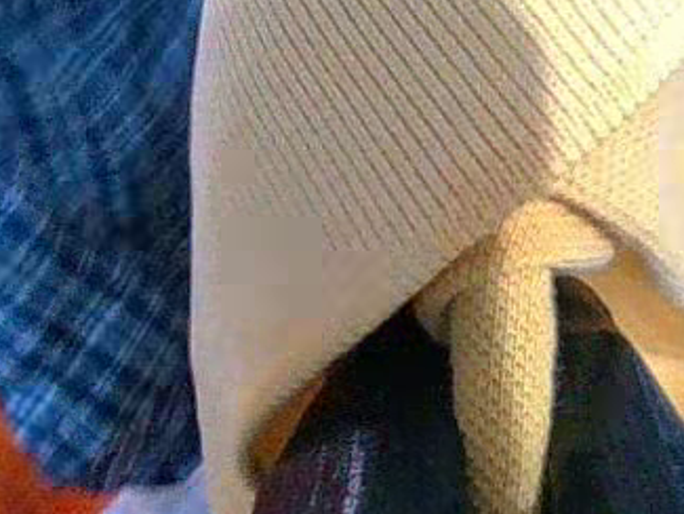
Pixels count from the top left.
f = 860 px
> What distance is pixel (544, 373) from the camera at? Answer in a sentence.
That's 64 mm.
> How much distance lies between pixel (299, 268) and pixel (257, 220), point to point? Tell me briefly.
~7 mm
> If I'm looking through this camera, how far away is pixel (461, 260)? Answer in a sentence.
It's roughly 67 mm from the lens.
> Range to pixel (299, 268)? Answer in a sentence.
It's about 72 mm away.
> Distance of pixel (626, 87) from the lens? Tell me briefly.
60 mm, roughly.
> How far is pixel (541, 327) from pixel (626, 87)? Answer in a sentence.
They're about 19 mm apart.
